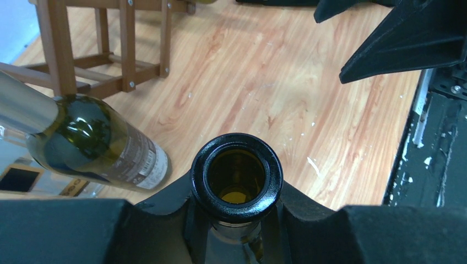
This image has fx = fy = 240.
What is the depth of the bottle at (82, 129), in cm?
20.7
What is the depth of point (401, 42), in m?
0.17
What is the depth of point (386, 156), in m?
0.38
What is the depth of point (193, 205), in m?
0.09
